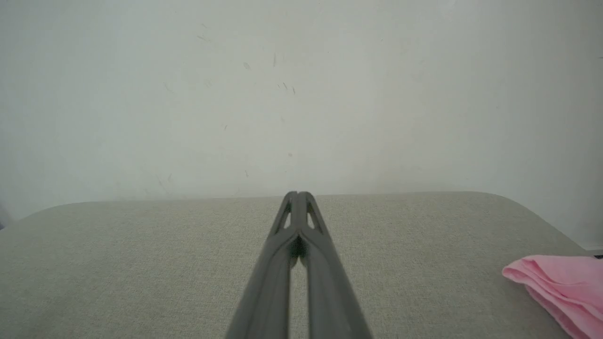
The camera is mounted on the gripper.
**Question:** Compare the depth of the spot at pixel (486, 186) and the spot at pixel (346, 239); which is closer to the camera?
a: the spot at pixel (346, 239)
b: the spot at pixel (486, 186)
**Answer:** a

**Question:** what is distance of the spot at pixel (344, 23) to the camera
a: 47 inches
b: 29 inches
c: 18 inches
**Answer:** c

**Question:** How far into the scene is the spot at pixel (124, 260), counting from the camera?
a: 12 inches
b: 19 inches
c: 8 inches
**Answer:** a

